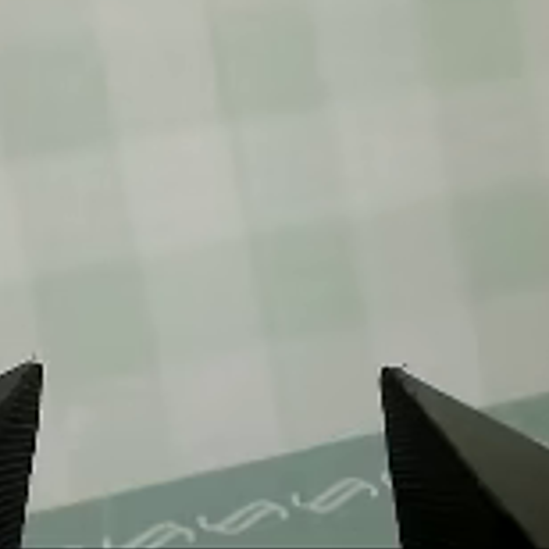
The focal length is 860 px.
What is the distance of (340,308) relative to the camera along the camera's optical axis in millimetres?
321

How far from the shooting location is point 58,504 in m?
0.30

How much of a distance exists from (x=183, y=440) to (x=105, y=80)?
0.434ft

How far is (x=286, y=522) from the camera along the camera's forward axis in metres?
0.32

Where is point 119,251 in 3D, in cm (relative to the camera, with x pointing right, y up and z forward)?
(-5.5, 0.8, 30.4)

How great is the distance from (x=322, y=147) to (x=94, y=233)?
0.09 metres

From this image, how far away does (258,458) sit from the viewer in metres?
0.32

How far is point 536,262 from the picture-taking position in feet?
1.10

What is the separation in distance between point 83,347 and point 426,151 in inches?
5.75

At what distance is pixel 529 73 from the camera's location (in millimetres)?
332

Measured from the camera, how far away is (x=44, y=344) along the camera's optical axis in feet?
0.98

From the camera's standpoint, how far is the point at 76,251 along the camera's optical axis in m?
0.30

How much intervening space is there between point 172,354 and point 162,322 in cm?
1.2

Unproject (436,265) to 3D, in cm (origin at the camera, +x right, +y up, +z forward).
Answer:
(6.1, 0.3, 32.8)

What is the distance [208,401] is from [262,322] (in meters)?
0.04

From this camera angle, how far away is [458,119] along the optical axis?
12.89 inches

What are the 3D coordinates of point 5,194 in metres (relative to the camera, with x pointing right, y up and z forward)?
(-0.094, 0.028, 0.295)

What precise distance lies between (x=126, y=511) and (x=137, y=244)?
0.316 feet
